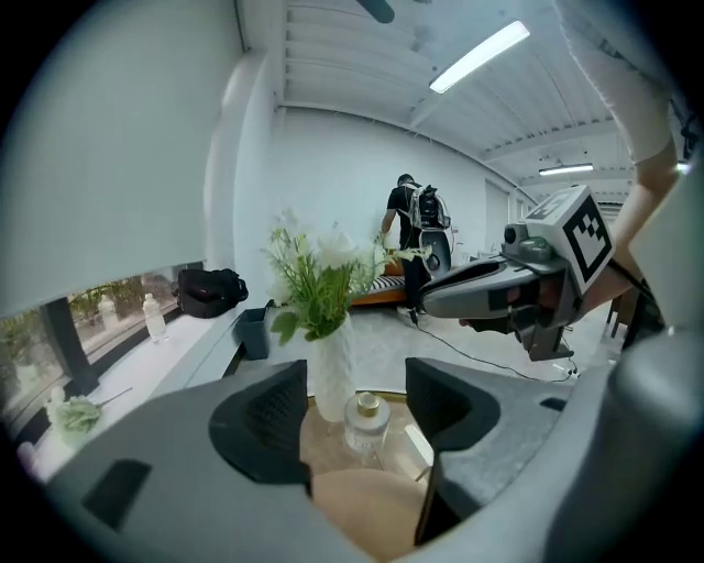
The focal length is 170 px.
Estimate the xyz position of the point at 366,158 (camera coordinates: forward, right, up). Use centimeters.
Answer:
(202.1, 19.3, 171.7)

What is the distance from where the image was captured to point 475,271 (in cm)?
17.8

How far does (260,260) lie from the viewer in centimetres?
167.7

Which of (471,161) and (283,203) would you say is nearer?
(283,203)

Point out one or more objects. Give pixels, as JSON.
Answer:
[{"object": "container", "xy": [365, 423]}, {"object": "person", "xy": [407, 236]}]

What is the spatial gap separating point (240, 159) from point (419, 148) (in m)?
2.620

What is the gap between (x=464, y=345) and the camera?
1232 millimetres

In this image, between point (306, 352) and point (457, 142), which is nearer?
point (306, 352)

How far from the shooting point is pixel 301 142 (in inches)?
69.35

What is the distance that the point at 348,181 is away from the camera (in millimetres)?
2034

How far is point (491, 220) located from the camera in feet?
9.290

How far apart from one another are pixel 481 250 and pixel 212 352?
4.135 metres

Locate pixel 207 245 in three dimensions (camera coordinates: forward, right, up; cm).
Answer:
(90.5, -99.8, 23.7)

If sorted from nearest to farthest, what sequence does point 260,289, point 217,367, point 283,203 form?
point 217,367
point 260,289
point 283,203

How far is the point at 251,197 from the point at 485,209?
158.89 inches

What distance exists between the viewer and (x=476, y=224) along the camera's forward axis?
2740 millimetres

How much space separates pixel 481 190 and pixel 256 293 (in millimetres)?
4240

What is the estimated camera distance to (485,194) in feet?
8.831
